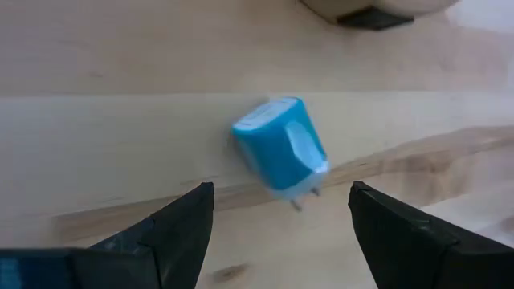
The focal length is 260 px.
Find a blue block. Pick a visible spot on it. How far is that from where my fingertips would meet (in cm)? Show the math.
Where the fingertips would meet: at (283, 192), depth ≈ 11.0 cm
Blue block: at (281, 144), depth ≈ 9.4 cm
Forward = object depth - fingertip depth = 9.4 - 11.0 = -1.6 cm
Right of the fingertips ≈ -0.2 cm
Down from the fingertips ≈ -2.0 cm
Straight-line distance = √(forward² + right² + down²) = √((-1.6)² + (-0.2)² + (-2.0)²) = 2.6 cm
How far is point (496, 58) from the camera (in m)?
0.20
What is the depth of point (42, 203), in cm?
9.1
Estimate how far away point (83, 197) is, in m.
0.10
